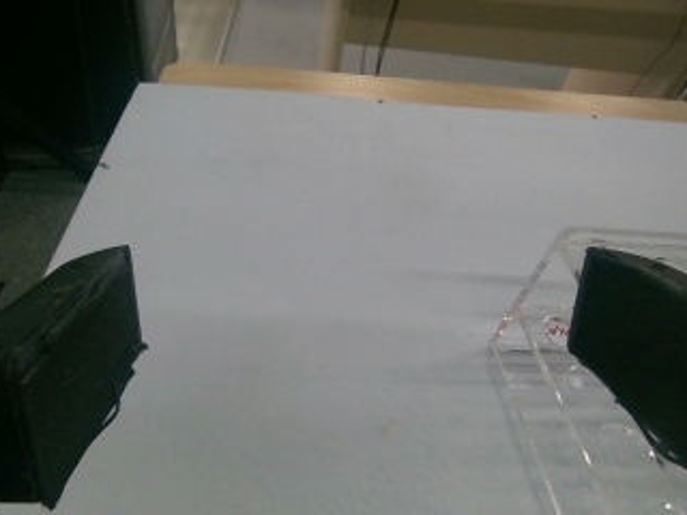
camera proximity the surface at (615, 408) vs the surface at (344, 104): the surface at (615, 408)
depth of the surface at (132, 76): 1292 millimetres
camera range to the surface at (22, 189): 1301 millimetres
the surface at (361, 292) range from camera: 240 millimetres
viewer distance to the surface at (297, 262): 248 millimetres
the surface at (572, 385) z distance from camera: 219 millimetres
